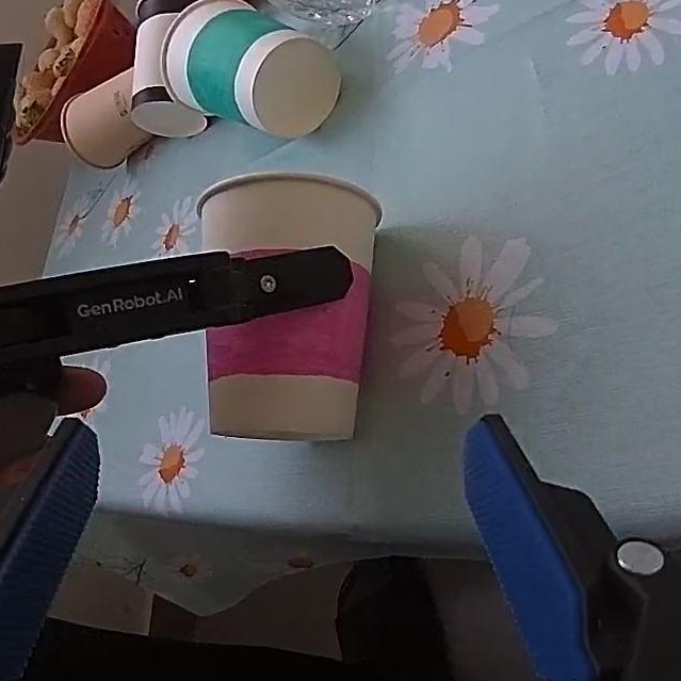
Would it be wrong to deny that the teal-banded cup at (239, 65) is to the right of the red cup at (109, 50), from the camera's perspective? Format: JSON -> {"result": "yes"}
To slide the red cup at (109, 50) away from the teal-banded cup at (239, 65), which way do I push it, left or right, from the camera's view? Format: JSON -> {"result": "left"}
